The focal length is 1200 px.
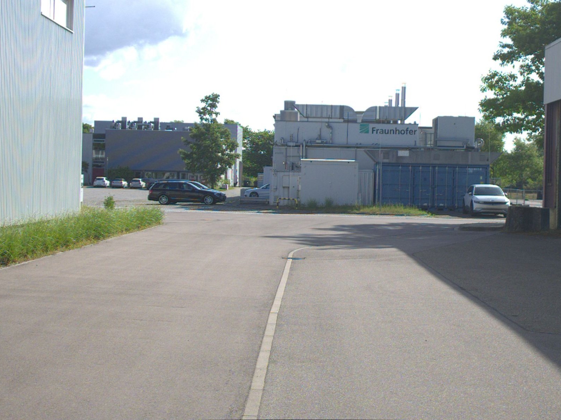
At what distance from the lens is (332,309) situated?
14395 millimetres

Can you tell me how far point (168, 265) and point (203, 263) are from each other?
132cm

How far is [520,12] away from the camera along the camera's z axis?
154ft

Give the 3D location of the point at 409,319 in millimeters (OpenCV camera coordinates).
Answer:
(1437, 1204, 13345)

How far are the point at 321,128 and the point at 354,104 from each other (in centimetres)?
241

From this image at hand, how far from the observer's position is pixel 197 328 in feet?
40.3

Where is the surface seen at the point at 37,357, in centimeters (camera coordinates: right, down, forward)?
(-201, 121, 995)

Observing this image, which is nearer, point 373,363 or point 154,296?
point 373,363

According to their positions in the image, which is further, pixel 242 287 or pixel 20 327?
pixel 242 287

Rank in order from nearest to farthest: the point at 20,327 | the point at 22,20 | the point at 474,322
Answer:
1. the point at 20,327
2. the point at 474,322
3. the point at 22,20

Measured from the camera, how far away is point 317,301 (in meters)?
15.6

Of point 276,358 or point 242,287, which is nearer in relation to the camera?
point 276,358

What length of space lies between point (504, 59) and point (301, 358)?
38506 mm

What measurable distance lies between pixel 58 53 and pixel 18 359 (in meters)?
23.4

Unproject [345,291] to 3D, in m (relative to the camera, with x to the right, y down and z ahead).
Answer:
(0.91, 1.14, 16.95)

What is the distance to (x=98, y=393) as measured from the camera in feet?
27.7

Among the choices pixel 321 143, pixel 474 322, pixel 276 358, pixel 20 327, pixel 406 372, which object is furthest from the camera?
pixel 321 143

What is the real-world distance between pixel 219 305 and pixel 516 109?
33544mm

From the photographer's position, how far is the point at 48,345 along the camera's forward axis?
34.8ft

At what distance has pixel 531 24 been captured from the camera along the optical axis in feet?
159

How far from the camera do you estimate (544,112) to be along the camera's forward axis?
44663 millimetres

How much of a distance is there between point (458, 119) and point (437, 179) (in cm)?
716

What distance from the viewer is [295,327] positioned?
41.7 feet
